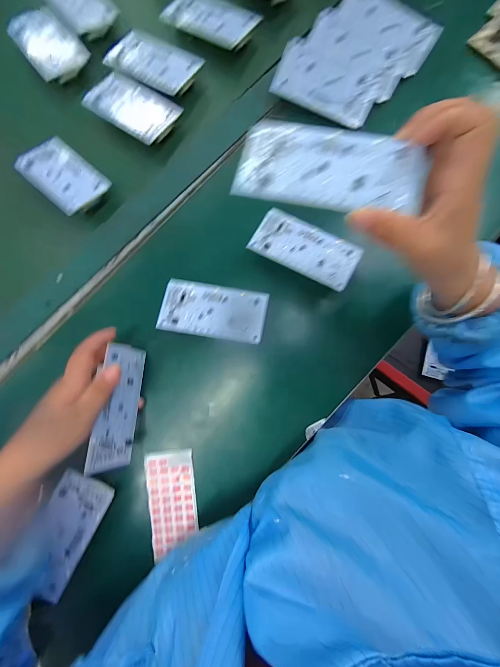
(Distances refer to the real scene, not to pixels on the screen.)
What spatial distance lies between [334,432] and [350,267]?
0.18 meters

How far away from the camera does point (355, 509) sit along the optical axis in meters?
0.18

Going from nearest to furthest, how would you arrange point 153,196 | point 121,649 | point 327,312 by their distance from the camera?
point 121,649, point 153,196, point 327,312

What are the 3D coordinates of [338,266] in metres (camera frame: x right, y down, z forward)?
(0.097, -0.073, 0.302)

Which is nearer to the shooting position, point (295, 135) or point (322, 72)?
point (295, 135)

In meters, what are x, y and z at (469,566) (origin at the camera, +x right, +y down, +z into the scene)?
(0.109, 0.116, 0.137)

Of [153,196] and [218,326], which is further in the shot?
[153,196]

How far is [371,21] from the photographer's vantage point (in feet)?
1.08

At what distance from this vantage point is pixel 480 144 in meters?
0.15

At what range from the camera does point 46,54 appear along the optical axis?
357 millimetres

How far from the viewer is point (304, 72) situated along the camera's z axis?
32.9cm

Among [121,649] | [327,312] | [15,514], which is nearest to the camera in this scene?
[121,649]

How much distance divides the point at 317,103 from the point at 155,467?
18.21 inches

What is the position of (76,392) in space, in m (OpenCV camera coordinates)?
(-0.150, 0.052, 0.239)

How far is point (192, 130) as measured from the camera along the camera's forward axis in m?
0.35

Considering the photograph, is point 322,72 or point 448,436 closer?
point 448,436

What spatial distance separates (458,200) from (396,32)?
32.3cm

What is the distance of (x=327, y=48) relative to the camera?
12.90 inches

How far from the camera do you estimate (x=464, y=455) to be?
0.18m

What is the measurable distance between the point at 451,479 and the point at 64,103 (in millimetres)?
580

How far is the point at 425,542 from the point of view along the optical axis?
0.15m

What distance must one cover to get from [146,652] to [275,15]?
648 mm

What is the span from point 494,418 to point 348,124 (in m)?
0.35
